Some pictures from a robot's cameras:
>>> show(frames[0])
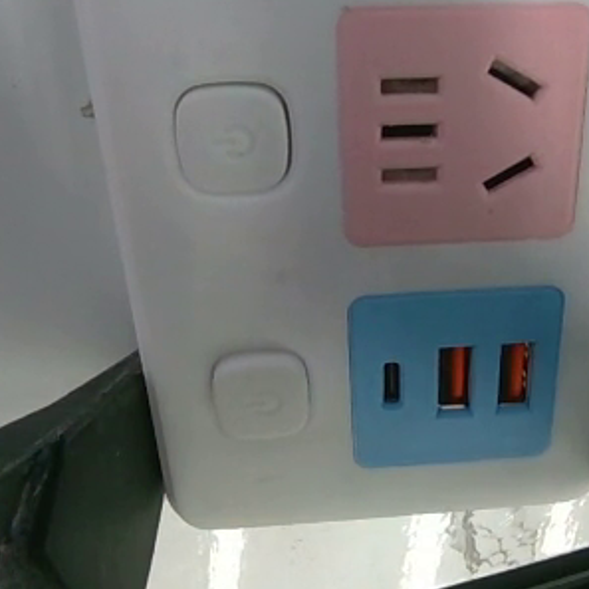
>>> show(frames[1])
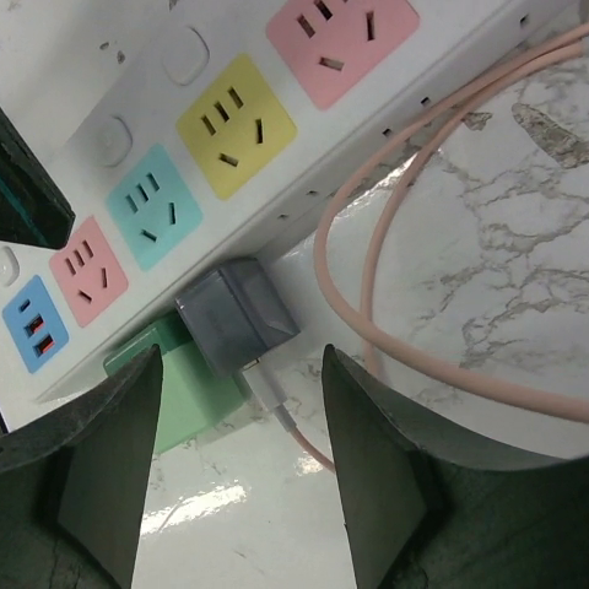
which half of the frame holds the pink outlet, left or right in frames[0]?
right
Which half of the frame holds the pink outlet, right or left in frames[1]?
left
